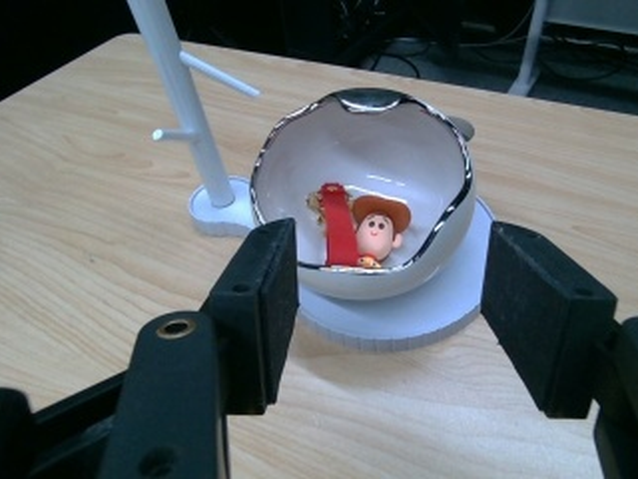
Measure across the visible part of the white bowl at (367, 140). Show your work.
Actual span ≈ 13.2 cm
Opposite edges: (306, 106), (430, 275)
Apparent span = √((430 - 306)² + (275 - 106)²) = 210 px
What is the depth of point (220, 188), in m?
0.348
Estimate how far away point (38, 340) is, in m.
0.303
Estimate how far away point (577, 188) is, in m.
0.360
